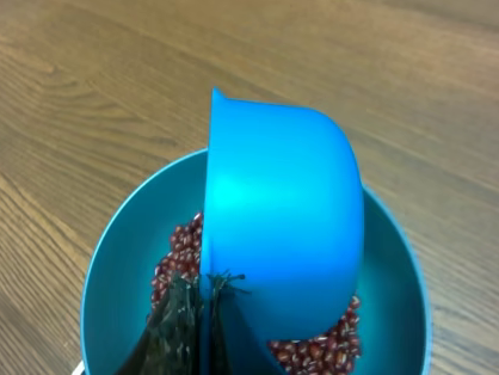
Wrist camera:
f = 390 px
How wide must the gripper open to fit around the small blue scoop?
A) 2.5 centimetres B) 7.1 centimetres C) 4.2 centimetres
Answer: C
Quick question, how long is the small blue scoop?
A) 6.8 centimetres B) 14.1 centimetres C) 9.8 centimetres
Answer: A
